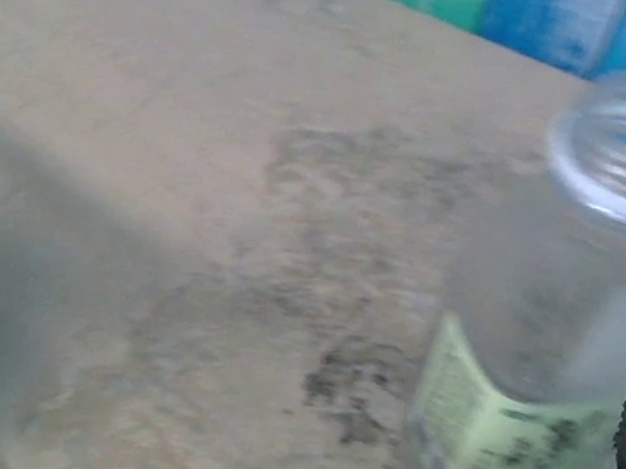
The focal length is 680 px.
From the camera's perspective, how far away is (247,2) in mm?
543

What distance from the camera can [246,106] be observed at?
459 millimetres

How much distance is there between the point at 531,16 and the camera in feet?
1.693

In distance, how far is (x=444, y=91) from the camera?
0.483 metres

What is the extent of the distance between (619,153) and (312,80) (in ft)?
1.134

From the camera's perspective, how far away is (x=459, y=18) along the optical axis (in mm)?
551

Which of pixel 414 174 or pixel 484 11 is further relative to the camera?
pixel 484 11

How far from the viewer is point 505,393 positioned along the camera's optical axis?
205mm

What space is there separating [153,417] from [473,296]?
0.172 m

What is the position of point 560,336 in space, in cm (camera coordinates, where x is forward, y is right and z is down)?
(18.6, 6.6, 2.7)

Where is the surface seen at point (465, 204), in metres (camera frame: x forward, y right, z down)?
(0.413, 0.090, -0.019)

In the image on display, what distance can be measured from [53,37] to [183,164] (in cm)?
17.5

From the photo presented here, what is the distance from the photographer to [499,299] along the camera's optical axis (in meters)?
0.200

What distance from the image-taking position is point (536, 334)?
0.191 meters

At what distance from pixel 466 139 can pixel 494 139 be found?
0.019m

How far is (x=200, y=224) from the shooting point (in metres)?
0.389

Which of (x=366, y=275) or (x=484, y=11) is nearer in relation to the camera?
(x=366, y=275)

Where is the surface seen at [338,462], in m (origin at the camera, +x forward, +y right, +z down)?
(0.307, 0.011, 0.101)

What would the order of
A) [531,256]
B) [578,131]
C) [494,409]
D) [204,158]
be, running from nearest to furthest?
[578,131] < [531,256] < [494,409] < [204,158]

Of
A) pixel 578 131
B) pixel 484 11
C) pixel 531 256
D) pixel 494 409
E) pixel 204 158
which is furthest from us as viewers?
pixel 484 11

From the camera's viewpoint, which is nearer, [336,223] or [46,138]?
[336,223]

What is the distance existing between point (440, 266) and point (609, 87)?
0.219 meters

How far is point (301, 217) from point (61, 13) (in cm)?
28.1
